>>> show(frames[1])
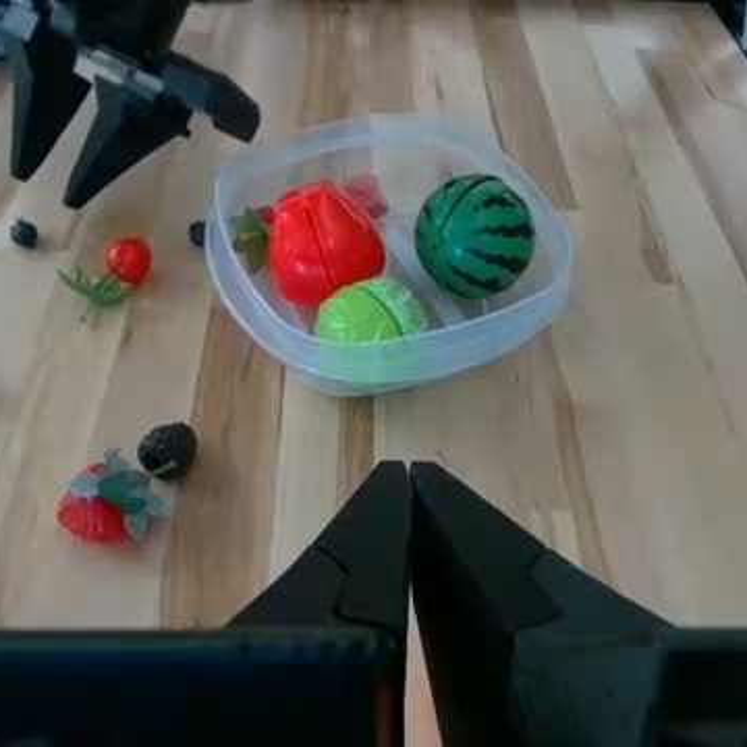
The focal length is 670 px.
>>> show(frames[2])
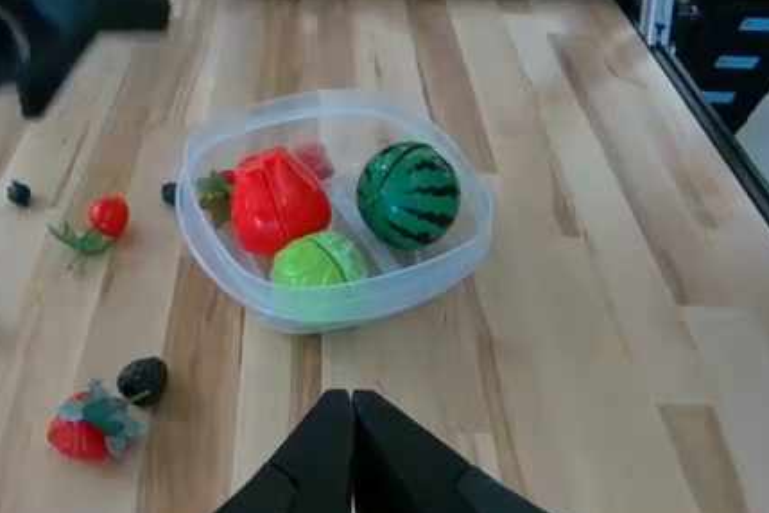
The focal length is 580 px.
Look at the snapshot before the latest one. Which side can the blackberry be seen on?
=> left
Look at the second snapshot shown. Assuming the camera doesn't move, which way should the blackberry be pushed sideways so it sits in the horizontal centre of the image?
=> right
